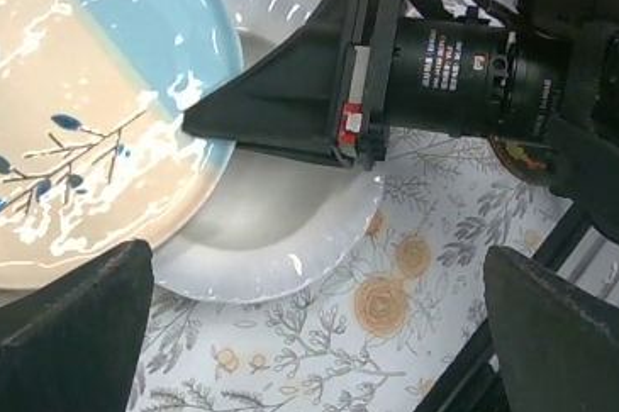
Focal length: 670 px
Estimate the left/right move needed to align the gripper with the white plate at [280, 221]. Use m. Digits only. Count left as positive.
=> 0.024
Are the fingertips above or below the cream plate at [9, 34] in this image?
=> below
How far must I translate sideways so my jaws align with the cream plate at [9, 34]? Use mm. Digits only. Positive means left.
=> 152
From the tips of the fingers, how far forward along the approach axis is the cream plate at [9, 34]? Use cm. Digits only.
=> 17.7
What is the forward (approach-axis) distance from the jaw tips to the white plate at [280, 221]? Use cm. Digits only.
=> 15.2
